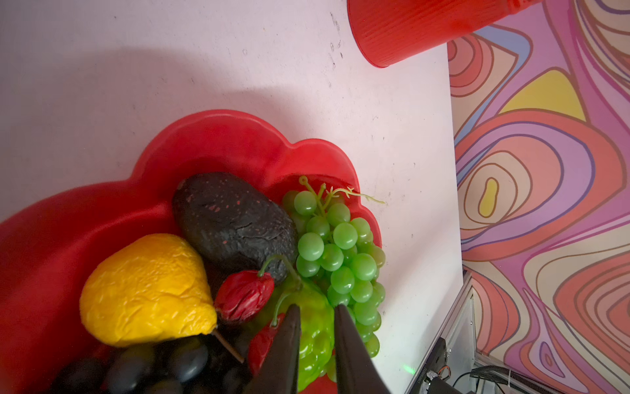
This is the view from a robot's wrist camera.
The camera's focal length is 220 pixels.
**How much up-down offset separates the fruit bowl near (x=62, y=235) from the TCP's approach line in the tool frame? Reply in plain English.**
In the eye-in-hand camera, the up/down gap between the gripper's aim and the fruit bowl near (x=62, y=235) is 1.2in up.

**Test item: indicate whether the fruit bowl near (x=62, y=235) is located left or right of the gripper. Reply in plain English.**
The lateral correction needed for the fruit bowl near (x=62, y=235) is to the left.

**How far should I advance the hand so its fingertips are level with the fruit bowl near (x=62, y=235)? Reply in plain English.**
Along the gripper's pointing direction, the fruit bowl near (x=62, y=235) lies ahead of the fingertips by 0.6in.

